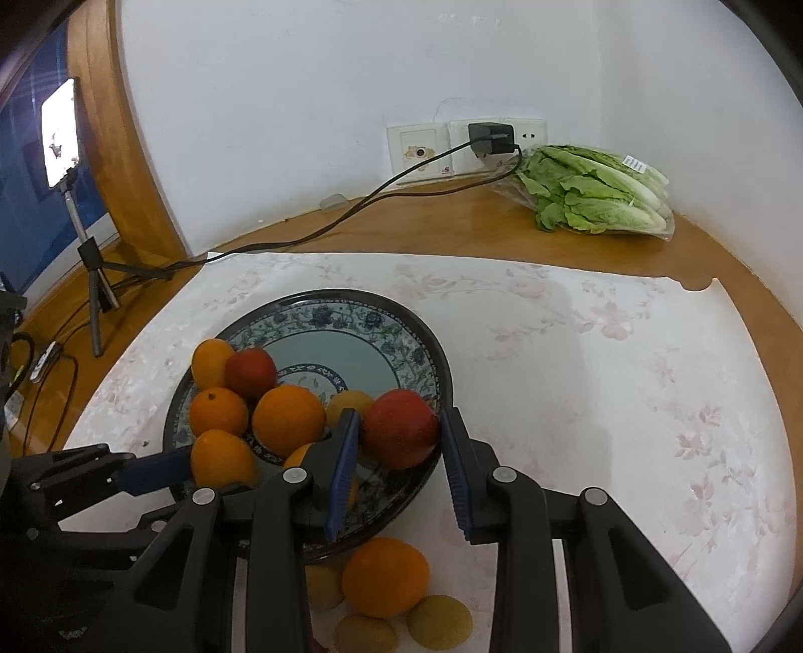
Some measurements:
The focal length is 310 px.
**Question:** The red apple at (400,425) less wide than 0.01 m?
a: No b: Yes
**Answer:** a

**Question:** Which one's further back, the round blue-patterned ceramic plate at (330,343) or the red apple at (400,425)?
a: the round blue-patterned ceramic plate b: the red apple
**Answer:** a

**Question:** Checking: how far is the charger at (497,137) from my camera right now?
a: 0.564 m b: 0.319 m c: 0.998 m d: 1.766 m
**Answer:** b

